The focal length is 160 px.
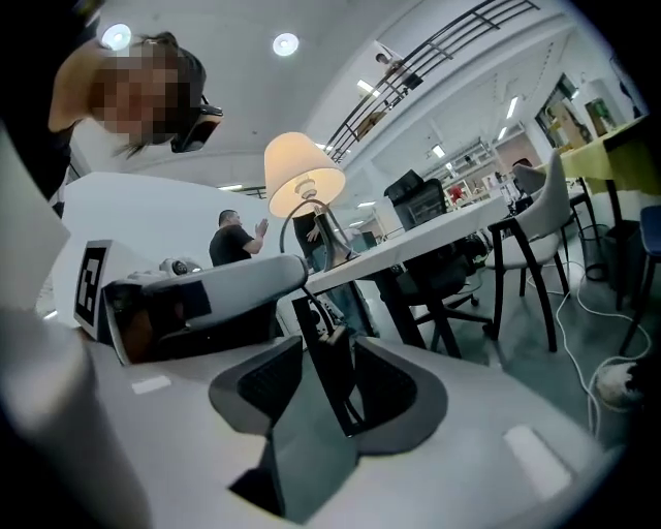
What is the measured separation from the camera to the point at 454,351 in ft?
1.830

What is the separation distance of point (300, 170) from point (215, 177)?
656.2 centimetres

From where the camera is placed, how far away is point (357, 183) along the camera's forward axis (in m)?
3.842

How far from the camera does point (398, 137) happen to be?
2.333m

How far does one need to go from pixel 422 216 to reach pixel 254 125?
17.970ft

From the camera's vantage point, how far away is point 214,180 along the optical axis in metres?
4.645

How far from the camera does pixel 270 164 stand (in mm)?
328

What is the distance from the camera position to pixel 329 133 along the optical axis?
4.441m

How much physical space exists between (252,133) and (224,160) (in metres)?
1.346

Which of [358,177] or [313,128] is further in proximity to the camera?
[313,128]

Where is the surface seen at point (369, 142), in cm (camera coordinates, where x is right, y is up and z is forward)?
(83.8, 239.9, 261.5)

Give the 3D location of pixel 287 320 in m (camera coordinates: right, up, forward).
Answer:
(-0.427, -0.633, 1.607)

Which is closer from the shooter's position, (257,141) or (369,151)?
(369,151)

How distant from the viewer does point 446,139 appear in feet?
8.630

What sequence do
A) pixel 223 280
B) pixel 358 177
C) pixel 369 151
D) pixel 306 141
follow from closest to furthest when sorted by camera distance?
pixel 223 280 < pixel 306 141 < pixel 369 151 < pixel 358 177

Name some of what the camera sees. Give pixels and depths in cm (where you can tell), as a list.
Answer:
- plug (615, 383)
- glowing lamp (302, 170): 28.1 cm

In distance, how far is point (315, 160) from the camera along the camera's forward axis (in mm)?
294

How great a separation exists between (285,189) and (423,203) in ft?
3.405
